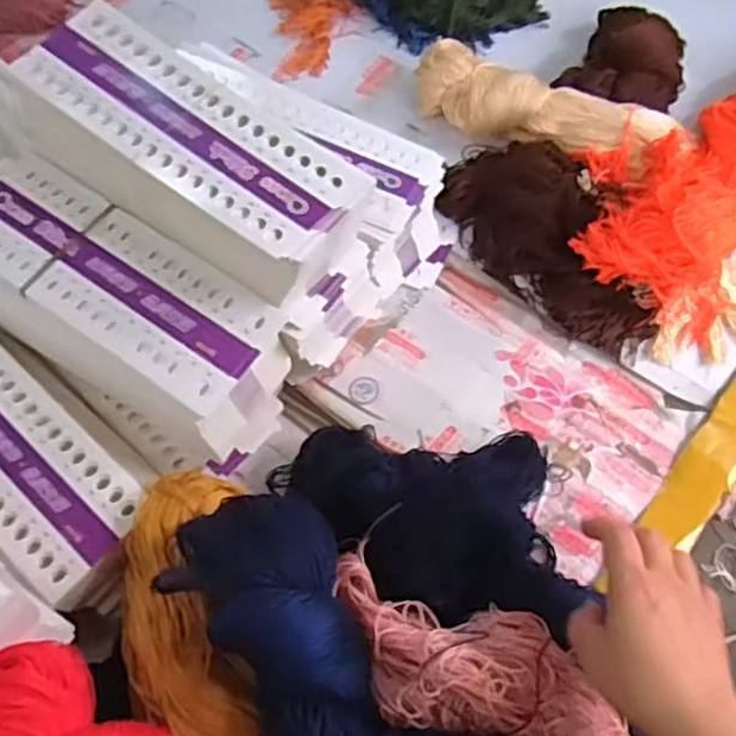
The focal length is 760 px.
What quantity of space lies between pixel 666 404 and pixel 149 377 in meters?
0.401

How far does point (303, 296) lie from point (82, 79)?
0.205 meters

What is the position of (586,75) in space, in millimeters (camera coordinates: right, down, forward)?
(215, -287, 725)

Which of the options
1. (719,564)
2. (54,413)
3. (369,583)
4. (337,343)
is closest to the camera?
(369,583)

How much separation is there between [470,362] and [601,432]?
12.2 centimetres

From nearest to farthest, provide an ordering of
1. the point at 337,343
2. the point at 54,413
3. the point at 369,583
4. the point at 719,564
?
1. the point at 369,583
2. the point at 54,413
3. the point at 337,343
4. the point at 719,564

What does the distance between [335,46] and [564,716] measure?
66.8cm

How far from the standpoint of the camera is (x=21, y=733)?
1.300ft

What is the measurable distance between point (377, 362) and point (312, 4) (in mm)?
426

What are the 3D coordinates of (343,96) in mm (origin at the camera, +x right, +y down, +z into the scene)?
(-24, -277, 782)

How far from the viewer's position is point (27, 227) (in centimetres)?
55.5

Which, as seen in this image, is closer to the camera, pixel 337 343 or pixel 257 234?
pixel 257 234

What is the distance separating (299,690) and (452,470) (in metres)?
0.163

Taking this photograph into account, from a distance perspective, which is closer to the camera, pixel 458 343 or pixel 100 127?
pixel 100 127

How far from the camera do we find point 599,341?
634 millimetres

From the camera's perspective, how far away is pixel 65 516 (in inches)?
20.31

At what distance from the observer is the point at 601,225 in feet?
1.992

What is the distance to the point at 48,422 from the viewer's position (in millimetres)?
548

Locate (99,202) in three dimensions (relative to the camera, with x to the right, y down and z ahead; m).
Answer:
(-0.191, -0.118, 0.565)

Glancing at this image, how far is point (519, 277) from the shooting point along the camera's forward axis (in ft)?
2.200

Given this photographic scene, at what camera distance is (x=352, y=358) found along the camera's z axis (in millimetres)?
638

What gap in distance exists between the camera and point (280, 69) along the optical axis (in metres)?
0.786
